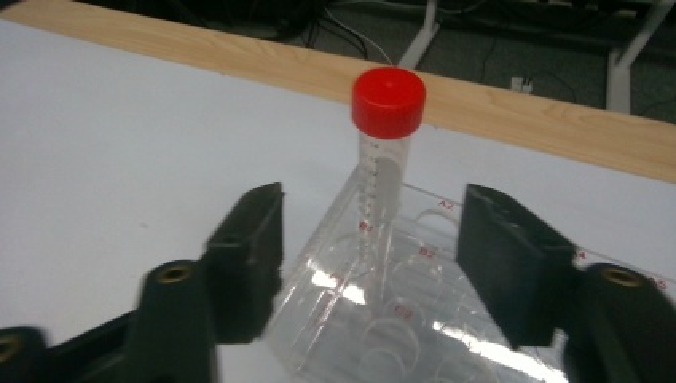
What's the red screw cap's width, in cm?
1.9 cm
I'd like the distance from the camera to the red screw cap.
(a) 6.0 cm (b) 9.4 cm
(b)
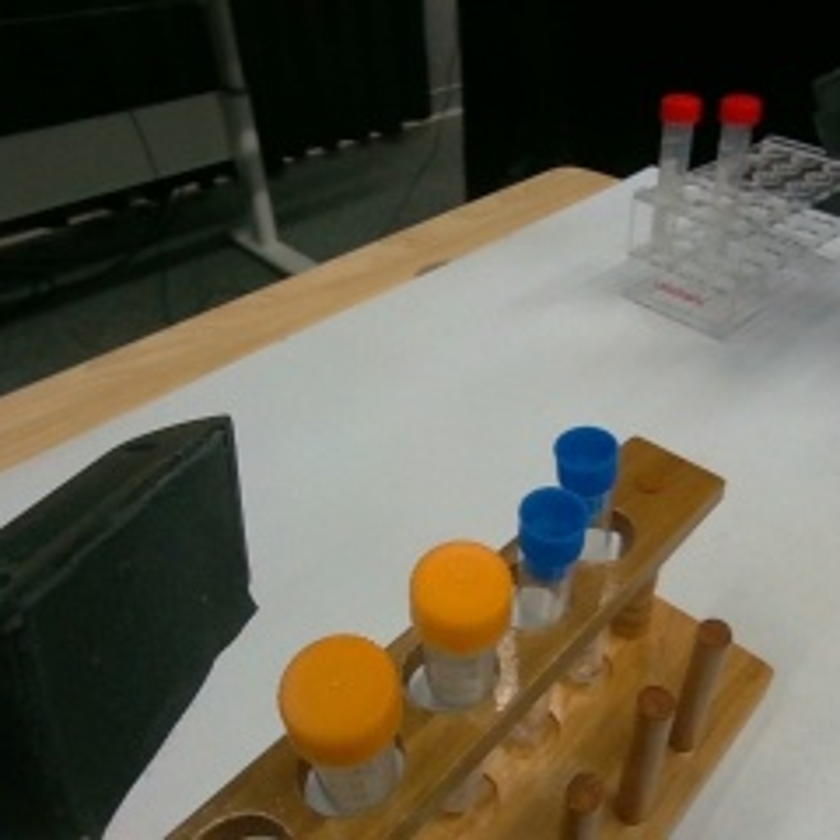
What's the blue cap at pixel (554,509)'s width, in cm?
1.4 cm
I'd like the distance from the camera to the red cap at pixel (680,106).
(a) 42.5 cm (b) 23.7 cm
(a)
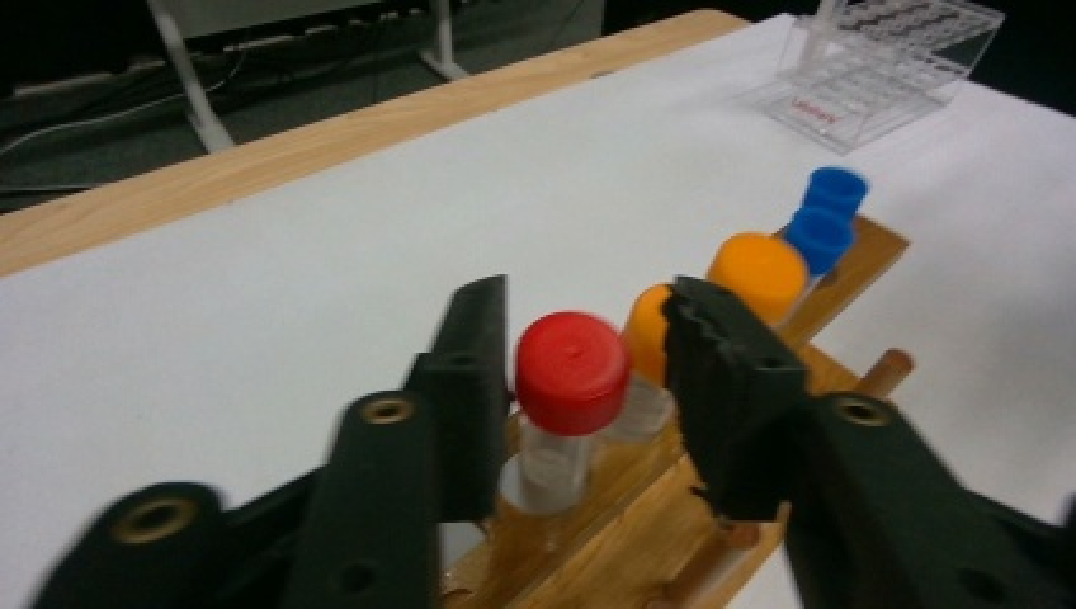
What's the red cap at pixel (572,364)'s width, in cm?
1.7 cm
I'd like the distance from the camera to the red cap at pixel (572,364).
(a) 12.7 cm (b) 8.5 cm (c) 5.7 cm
(b)
